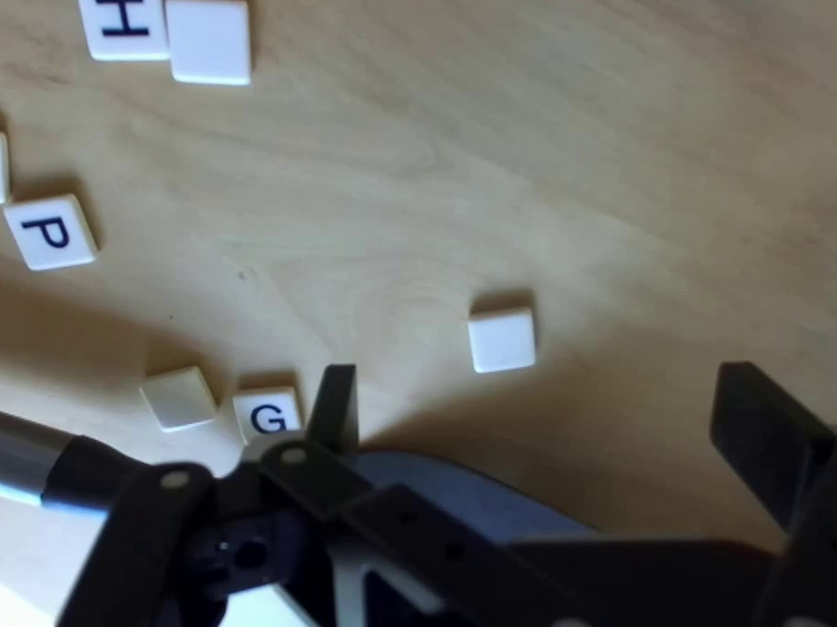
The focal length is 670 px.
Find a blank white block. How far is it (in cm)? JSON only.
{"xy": [211, 56], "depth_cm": 16.1}
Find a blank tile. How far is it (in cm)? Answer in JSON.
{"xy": [501, 330], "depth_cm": 19.7}
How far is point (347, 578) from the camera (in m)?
0.096
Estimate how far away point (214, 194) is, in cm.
18.0
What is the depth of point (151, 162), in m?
0.176
